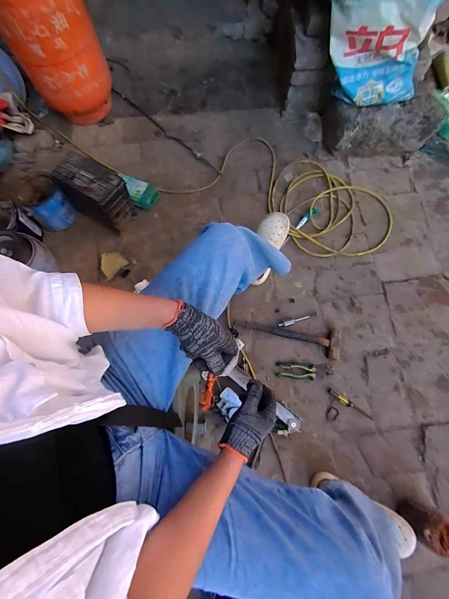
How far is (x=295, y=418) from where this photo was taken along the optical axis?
0.85 meters

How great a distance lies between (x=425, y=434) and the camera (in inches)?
33.66

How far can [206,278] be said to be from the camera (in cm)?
50.0

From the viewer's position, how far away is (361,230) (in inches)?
42.00

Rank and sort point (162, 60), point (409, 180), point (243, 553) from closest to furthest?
point (243, 553) → point (409, 180) → point (162, 60)

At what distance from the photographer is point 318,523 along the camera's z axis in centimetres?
41.6

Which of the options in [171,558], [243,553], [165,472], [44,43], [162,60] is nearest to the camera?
[171,558]

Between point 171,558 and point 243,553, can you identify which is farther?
point 243,553

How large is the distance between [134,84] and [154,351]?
1.34 metres

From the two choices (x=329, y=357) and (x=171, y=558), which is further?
(x=329, y=357)

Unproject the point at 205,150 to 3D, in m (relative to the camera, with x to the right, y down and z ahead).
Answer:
(-0.093, -0.673, 1.232)

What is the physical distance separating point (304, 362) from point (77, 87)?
1.38 m

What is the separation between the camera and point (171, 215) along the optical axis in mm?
1091

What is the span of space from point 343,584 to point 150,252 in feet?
3.30

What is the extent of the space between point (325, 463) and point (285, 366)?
30.8 centimetres

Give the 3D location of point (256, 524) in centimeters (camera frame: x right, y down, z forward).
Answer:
(4.7, 34.6, 40.3)

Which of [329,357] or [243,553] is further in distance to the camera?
[329,357]

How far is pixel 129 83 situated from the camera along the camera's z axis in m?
1.22

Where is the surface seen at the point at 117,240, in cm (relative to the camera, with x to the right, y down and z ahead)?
(-44.1, -23.8, 106.4)

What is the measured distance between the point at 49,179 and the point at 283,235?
2.944ft

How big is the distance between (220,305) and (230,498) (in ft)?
1.10

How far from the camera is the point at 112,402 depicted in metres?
0.33

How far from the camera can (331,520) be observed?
425 mm
